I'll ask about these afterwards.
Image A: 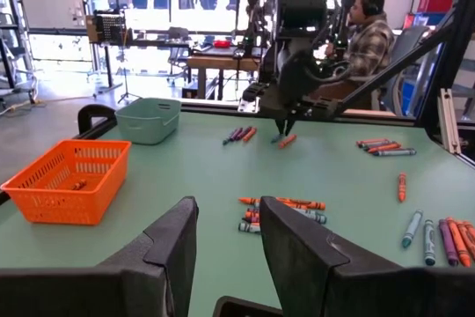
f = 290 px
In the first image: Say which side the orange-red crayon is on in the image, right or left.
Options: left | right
right

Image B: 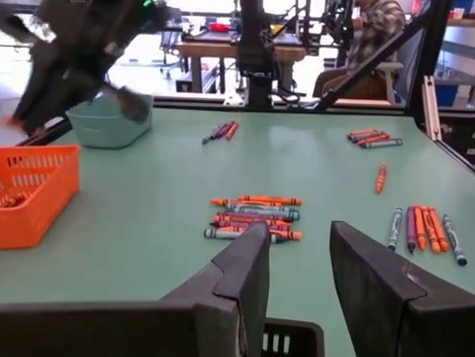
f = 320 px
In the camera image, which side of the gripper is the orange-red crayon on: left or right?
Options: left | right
right

